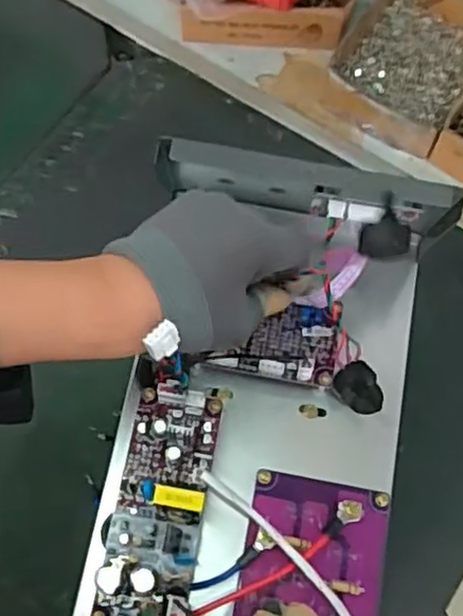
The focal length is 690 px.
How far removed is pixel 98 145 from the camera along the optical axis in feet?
2.46

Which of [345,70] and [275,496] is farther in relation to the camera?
[345,70]

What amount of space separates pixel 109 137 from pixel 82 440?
13.13 inches

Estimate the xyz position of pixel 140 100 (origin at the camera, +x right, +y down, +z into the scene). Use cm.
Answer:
(-10.0, -22.3, 77.8)

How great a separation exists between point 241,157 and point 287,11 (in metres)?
0.44

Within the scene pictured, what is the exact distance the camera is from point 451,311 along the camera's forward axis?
69.3 cm

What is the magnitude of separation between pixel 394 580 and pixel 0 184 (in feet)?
1.80

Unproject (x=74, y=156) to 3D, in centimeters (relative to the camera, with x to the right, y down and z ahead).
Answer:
(-16.6, -15.7, 74.4)

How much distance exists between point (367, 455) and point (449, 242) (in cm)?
34.4

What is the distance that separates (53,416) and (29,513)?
89mm

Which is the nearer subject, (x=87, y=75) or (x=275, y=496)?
(x=275, y=496)

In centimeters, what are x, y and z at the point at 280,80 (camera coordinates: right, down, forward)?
(5.4, -25.2, 81.1)

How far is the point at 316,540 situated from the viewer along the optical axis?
0.40 meters

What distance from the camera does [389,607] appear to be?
0.58 meters

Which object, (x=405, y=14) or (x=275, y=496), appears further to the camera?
(x=405, y=14)

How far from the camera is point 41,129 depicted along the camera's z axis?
767mm

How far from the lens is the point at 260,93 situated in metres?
0.79

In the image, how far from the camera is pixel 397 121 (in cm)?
74.5

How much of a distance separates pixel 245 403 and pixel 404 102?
45.3 centimetres

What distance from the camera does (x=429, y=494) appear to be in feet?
2.06

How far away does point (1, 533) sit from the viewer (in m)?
0.59
